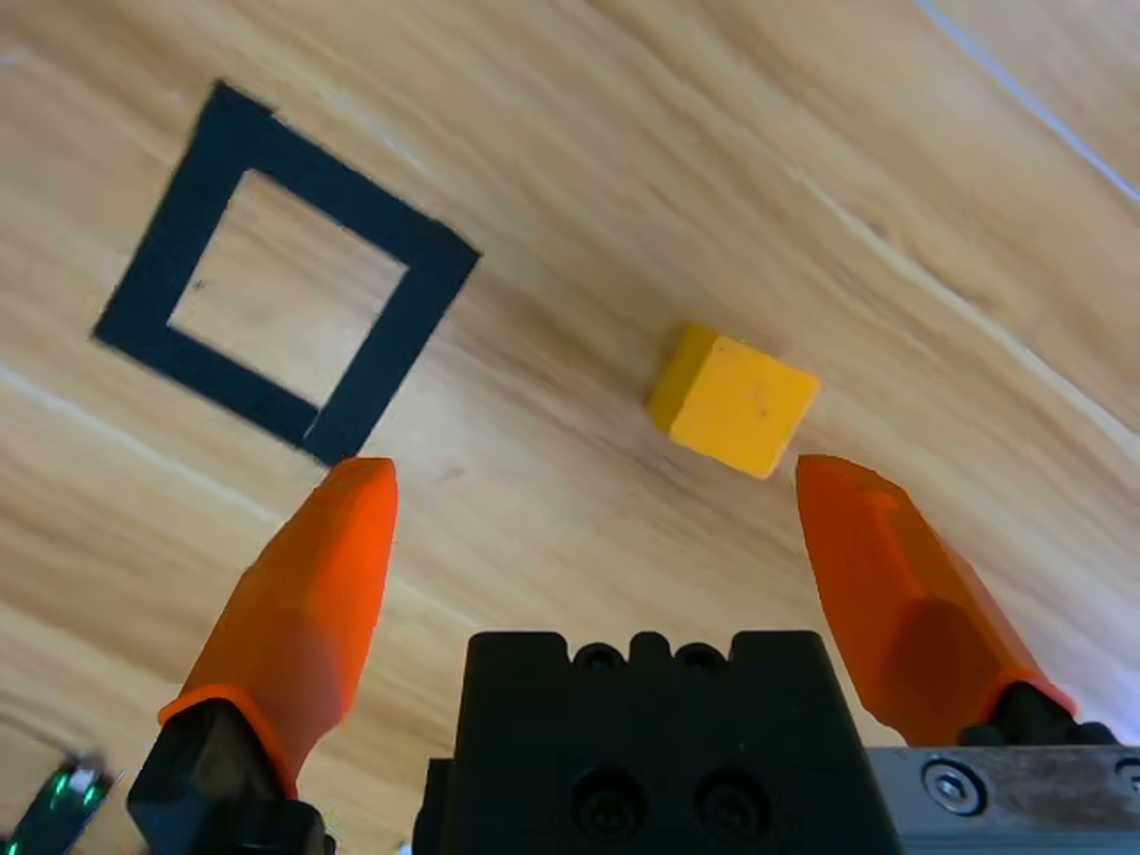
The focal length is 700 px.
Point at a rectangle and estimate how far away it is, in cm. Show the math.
Position in the image: (284, 294)
Edges: (157, 210), (417, 353)
Size in pixels = sqrt((417 - 157)^2 + (353 - 210)^2) = 297 px
Real size: about 10.1 cm
Distance = focal length * real size / size in pixels = 700 * 10.1 / 297 = 23.8 cm
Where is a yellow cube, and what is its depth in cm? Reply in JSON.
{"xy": [734, 398], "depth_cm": 23.4}
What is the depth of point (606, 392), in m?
0.27
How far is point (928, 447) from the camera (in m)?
0.29
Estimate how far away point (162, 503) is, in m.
0.27
